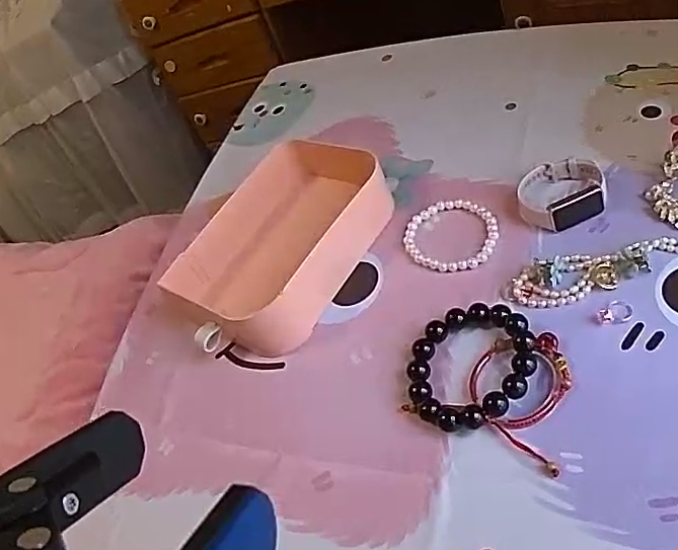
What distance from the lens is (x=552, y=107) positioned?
51.6 cm

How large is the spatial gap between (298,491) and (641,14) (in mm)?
1033

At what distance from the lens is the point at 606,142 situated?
0.464 m

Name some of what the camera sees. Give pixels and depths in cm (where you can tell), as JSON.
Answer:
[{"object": "dark bead bracelet", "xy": [472, 365]}, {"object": "white pearl bracelet", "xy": [452, 236]}, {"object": "watch", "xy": [563, 198], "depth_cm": 41.2}, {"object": "small pink ring", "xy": [614, 312]}, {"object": "empty peach drawer-style box", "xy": [285, 248], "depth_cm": 53.3}, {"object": "red cord bracelet", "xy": [528, 380]}]

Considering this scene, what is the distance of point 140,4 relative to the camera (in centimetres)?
129.4

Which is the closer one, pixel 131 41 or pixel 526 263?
pixel 526 263

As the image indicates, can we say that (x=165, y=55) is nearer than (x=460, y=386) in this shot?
No

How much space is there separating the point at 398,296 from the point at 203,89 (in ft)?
3.862

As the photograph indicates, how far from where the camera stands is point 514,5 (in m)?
1.063

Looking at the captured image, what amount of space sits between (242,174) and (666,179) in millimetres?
414

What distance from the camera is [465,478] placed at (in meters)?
0.342

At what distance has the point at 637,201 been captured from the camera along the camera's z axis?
41.3 centimetres

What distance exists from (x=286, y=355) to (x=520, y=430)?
0.188 m

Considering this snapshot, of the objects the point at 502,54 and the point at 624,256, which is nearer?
the point at 624,256

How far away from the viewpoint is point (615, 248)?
0.396 metres

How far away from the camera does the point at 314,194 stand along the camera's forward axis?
0.561m

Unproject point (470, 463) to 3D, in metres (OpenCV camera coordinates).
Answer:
(0.074, 0.111, 0.347)

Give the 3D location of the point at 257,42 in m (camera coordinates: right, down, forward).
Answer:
(-0.204, -0.507, 1.308)
